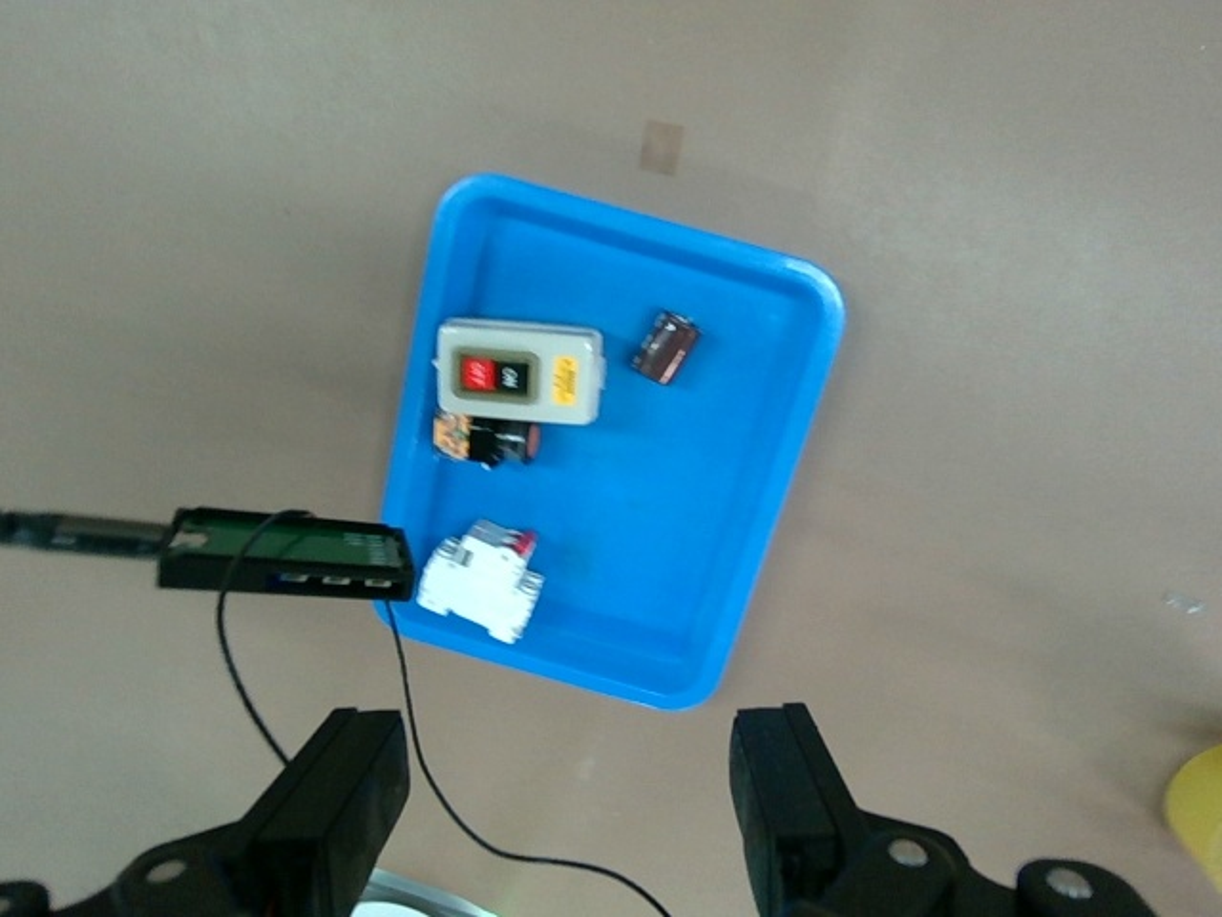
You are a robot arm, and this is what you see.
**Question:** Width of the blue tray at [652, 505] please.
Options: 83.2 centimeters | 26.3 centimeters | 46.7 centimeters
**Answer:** 26.3 centimeters

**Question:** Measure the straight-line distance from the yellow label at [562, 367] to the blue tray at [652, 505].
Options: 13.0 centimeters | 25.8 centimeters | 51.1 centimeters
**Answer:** 13.0 centimeters

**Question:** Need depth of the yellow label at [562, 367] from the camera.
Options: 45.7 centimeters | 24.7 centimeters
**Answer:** 45.7 centimeters

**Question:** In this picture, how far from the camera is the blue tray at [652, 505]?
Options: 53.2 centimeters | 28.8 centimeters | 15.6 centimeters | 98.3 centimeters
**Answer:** 53.2 centimeters

